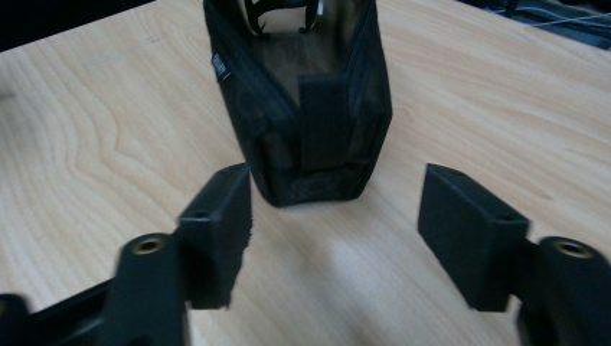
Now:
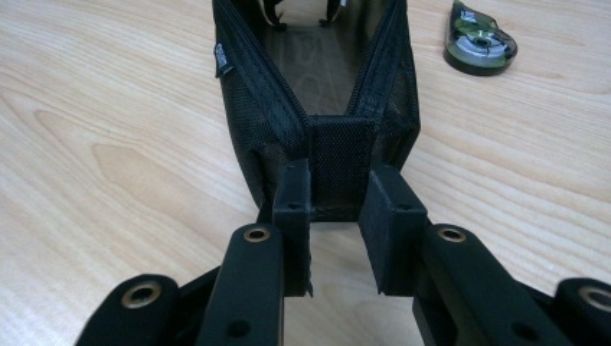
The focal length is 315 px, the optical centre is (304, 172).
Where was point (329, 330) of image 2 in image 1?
out of view
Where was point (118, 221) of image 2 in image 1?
out of view
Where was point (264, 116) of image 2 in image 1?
moved
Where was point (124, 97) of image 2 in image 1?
out of view
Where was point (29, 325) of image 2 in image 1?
out of view
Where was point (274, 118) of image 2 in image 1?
moved
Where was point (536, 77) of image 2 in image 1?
out of view
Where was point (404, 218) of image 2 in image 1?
on the gripper
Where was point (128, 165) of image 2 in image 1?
out of view
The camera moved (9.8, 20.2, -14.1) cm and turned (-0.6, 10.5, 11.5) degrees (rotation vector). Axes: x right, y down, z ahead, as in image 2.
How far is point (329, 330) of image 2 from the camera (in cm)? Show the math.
In image 1: out of view, so can't triangulate
Estimated depth ≈ 12.7 cm
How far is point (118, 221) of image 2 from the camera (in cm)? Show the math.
In image 1: out of view, so can't triangulate
Estimated depth ≈ 15.7 cm
